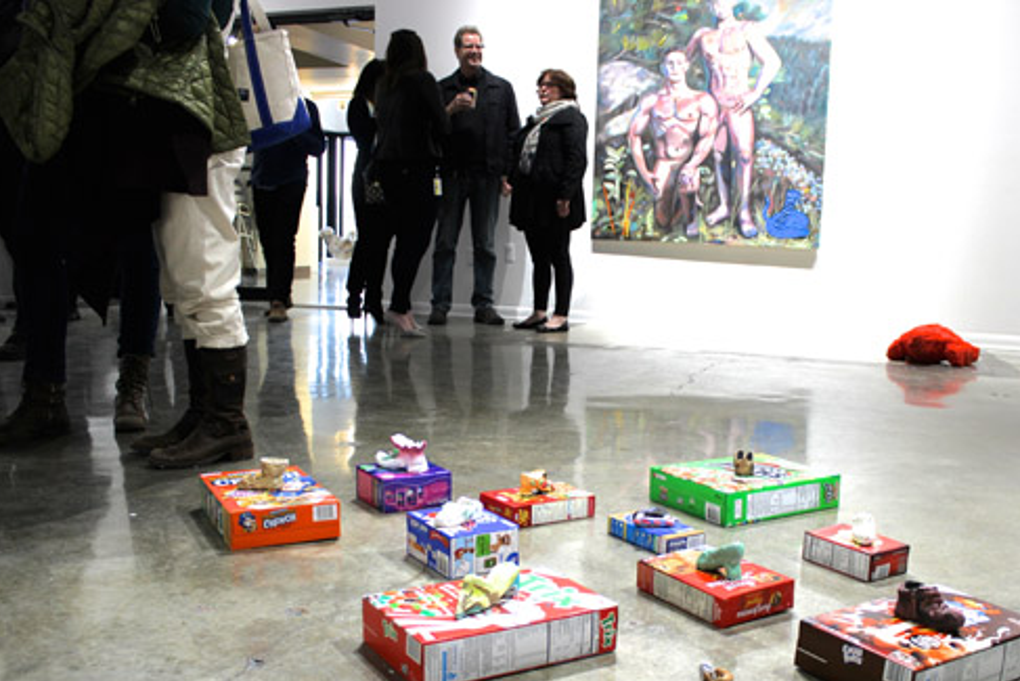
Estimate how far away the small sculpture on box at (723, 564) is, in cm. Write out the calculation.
Endpoints: (696, 561), (742, 561)
Physical span ≈ 7.3 cm
Apparent span = 742 - 696 = 46 px
Focal length ≈ 1020 px
Distance from the camera = focal length × physical span / apparent span = 1020 × 7.3 / 46 = 161.9 cm
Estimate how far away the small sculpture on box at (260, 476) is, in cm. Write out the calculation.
Endpoints: (238, 482), (284, 482)
Physical span ≈ 8.8 cm
Apparent span = 284 - 238 = 46 px
Distance from the camera = focal length × physical span / apparent span = 1020 × 8.8 / 46 = 195.1 cm
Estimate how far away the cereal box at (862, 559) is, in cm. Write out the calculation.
Endpoints: (803, 536), (907, 569)
Physical span ≈ 19.7 cm
Apparent span = √((907 - 803)² + (569 - 536)²) = 109 px
Distance from the camera = focal length × physical span / apparent span = 1020 × 19.7 / 109 = 184.3 cm
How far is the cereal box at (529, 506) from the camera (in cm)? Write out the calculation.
Endpoints: (484, 509), (594, 496)
Physical span ≈ 22.4 cm
Apparent span = √((594 - 484)² + (509 - 496)²) = 111 px
Distance from the camera = focal length × physical span / apparent span = 1020 × 22.4 / 111 = 205.8 cm
